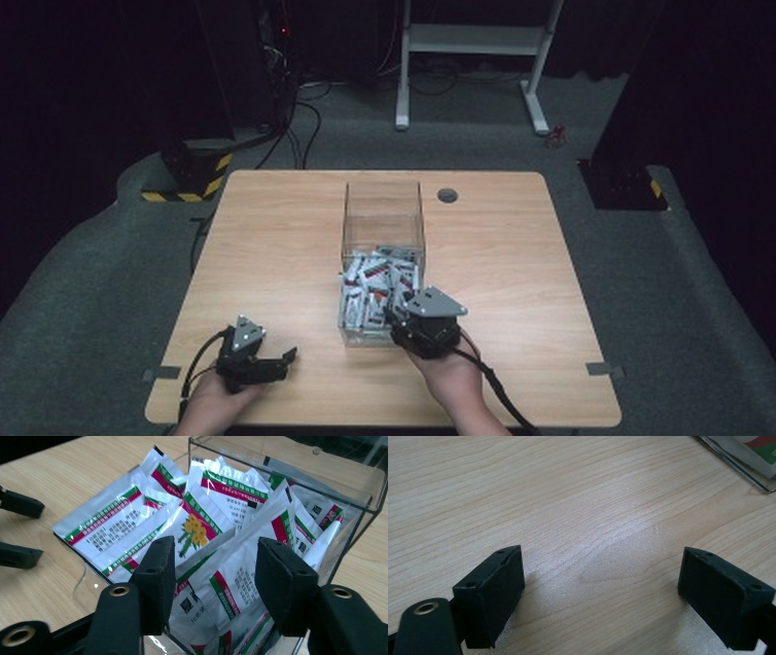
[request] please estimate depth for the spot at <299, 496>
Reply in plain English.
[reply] Roughly 17.8 cm.
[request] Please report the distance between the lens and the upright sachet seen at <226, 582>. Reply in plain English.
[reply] Its depth is about 11.9 cm.
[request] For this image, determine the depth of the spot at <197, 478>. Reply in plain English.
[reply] It's about 16.1 cm away.
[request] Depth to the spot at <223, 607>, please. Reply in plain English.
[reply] 12.3 cm, roughly.
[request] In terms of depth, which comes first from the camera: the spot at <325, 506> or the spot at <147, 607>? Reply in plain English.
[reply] Should be the spot at <147, 607>.
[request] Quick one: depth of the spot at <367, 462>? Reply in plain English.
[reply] The spot at <367, 462> sits about 26.4 cm away.
